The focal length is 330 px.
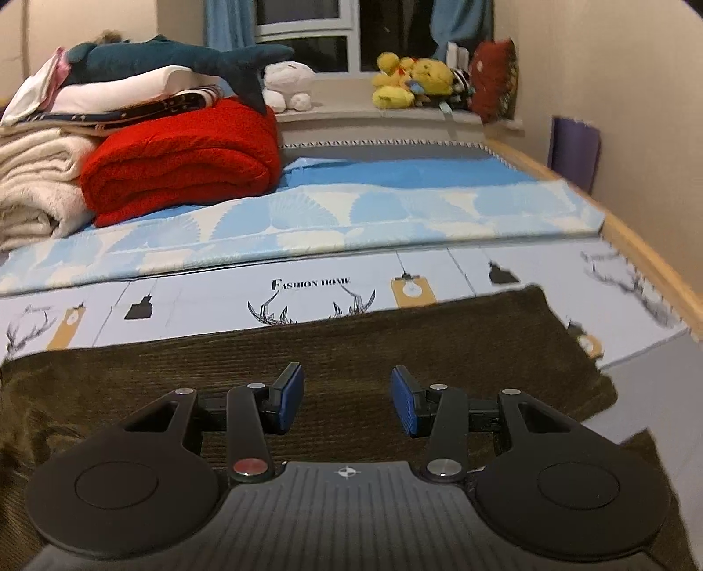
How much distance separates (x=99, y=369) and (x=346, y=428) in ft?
1.15

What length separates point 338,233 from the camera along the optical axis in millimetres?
634

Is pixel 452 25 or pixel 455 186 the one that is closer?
pixel 455 186

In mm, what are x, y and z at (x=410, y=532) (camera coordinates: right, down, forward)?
(10, 37, 41)

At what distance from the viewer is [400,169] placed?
0.94 metres

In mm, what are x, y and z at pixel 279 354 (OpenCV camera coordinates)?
(-84, 74, 391)

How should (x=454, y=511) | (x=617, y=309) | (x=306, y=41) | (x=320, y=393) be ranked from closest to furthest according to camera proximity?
(x=454, y=511) < (x=320, y=393) < (x=617, y=309) < (x=306, y=41)

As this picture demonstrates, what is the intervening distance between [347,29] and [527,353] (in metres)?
2.10

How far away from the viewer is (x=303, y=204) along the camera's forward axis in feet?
2.41

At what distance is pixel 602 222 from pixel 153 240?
1082 mm

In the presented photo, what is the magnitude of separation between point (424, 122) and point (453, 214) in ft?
2.28

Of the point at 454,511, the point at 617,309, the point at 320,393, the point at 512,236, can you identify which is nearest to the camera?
the point at 454,511

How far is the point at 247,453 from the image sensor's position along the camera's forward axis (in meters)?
0.06

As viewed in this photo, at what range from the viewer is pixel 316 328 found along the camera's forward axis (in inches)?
16.79

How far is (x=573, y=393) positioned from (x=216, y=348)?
0.45m

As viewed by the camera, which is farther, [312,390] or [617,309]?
[617,309]

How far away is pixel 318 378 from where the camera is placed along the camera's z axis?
0.36m

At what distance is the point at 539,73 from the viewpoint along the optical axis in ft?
3.22

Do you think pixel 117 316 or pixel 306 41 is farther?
pixel 306 41

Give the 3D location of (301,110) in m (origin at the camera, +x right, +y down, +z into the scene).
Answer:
(-0.186, -0.726, 1.153)

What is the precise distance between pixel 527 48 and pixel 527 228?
980 millimetres

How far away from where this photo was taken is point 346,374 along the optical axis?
0.37m

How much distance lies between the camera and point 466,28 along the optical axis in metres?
1.26
